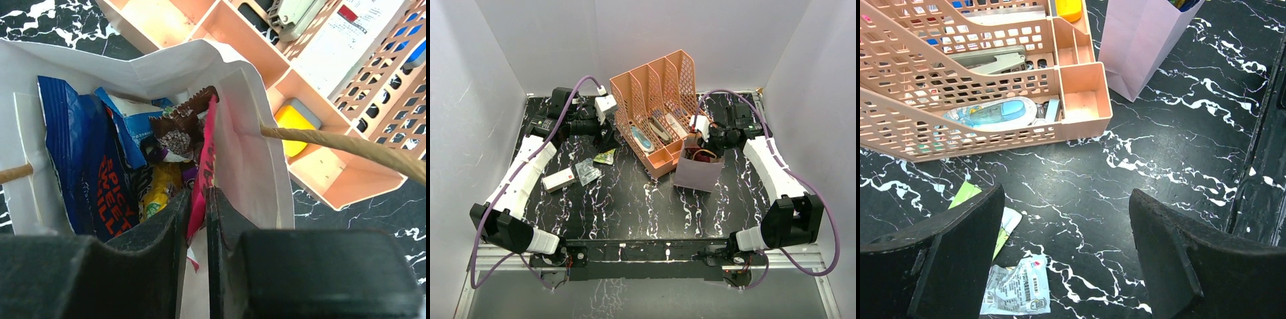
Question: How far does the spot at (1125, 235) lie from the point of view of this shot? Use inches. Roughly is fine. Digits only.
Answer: 16

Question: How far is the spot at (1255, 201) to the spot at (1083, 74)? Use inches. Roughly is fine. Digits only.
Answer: 13

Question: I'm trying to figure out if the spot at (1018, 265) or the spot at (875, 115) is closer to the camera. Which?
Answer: spot at (875, 115)

